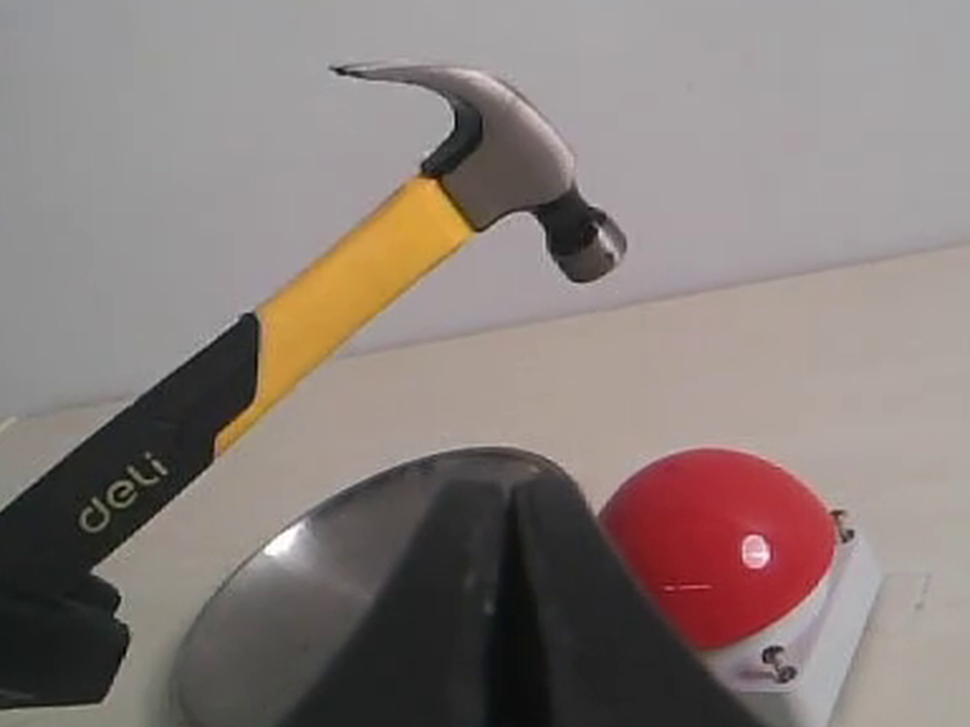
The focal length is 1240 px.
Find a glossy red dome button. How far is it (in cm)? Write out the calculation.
Location: (718, 531)
Endpoints: (664, 457), (789, 615)
Size in pixels = √((789 - 664)² + (615 - 457)²) = 201 px
Real size ≈ 6.7 cm
Distance from the camera = focal length · real size / size in pixels = 1240 · 6.7 / 201 = 41.3 cm
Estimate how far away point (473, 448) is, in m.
0.641
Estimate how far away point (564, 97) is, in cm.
70.9
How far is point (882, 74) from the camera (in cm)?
63.3
